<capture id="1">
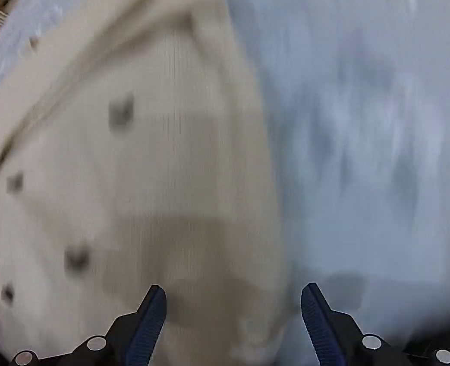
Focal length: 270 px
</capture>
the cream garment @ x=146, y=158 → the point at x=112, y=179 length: 33 mm
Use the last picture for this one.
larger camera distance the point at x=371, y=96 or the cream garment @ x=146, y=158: the cream garment @ x=146, y=158
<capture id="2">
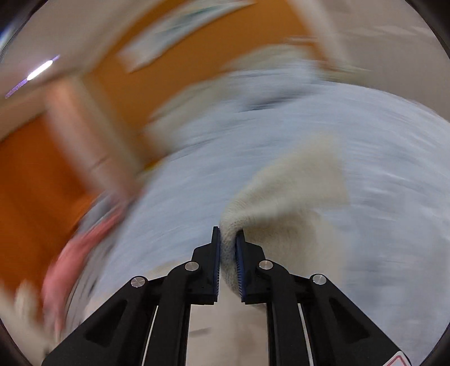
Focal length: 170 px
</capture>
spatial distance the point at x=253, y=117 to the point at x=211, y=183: 577 mm
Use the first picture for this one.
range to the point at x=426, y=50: 140 mm
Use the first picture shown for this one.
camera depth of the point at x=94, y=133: 208 mm
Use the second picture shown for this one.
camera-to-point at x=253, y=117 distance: 980 mm
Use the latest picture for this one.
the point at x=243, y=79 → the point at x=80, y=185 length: 2046 mm
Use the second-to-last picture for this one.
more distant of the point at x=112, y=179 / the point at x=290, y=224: the point at x=112, y=179
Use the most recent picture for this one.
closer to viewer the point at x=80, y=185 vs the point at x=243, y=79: the point at x=243, y=79
